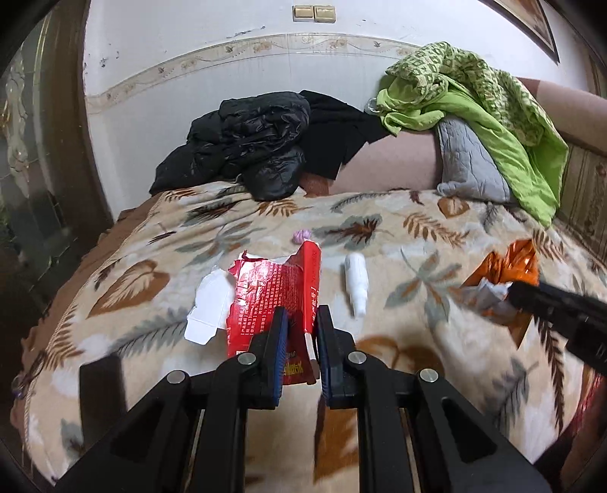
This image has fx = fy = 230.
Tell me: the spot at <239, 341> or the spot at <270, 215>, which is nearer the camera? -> the spot at <239, 341>
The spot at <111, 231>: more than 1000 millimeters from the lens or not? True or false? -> false
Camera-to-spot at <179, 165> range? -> 608 millimeters
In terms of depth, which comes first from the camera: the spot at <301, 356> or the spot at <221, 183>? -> the spot at <301, 356>
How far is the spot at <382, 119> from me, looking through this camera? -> 638 millimeters
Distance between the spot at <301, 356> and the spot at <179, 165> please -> 703 millimeters
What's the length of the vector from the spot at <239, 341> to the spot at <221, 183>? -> 565 millimeters
